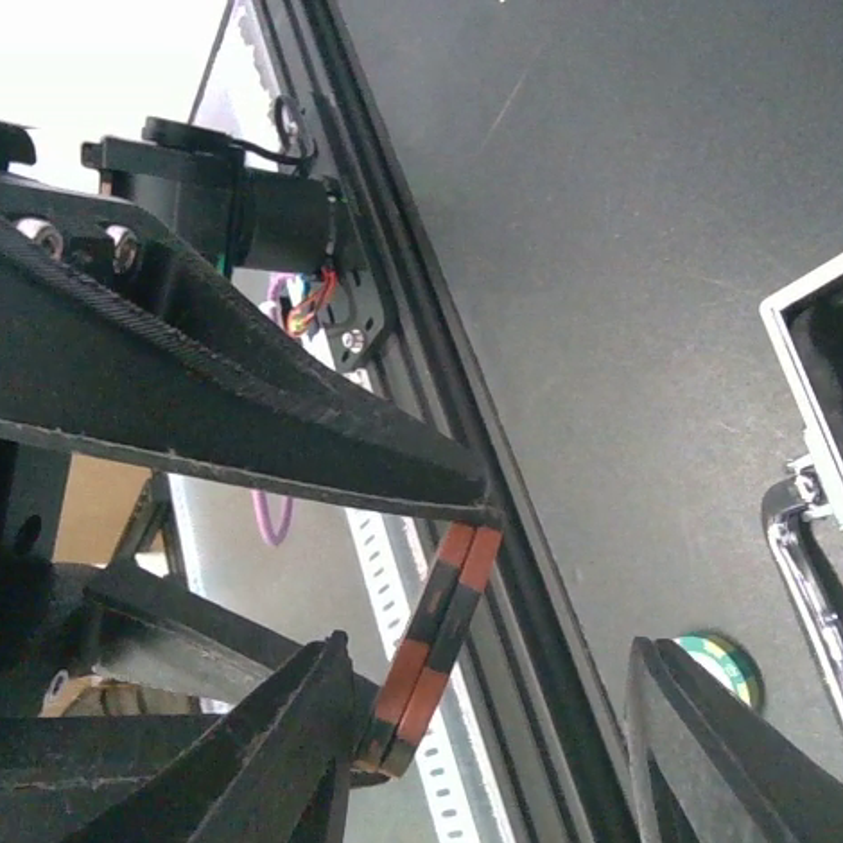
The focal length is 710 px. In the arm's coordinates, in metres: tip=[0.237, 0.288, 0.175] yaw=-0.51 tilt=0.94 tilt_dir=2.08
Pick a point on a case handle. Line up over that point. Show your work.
Case handle: at (818, 603)
Spot straight below the gripper: (492, 677)
Error right in the picture: about -0.029 m (as if seen from straight overhead; perspective puts the point's pixel right of the landing spot)
Error up in the picture: about -0.023 m (as if seen from straight overhead; perspective puts the point's pixel above the landing spot)
Picture right, in the arm's axes = (cos(yaw), sin(yaw)) = (cos(-0.51), sin(-0.51)) = (0.873, -0.488)
Picture up, in the arm's axes = (-sin(yaw), cos(yaw)) = (0.488, 0.873)
Move = error right * picture right + error up * picture up = -0.029 * (0.873, -0.488) + (-0.023) * (0.488, 0.873) = (-0.037, -0.006) m
Target = tip + move = (0.237, 0.288) + (-0.037, -0.006) = (0.200, 0.282) m
Distance to move = sqrt((-0.037)^2 + (-0.006)^2) = 0.037 m
Lined up before moving (within 0.02 m)? 0.037 >= 0.02, so no
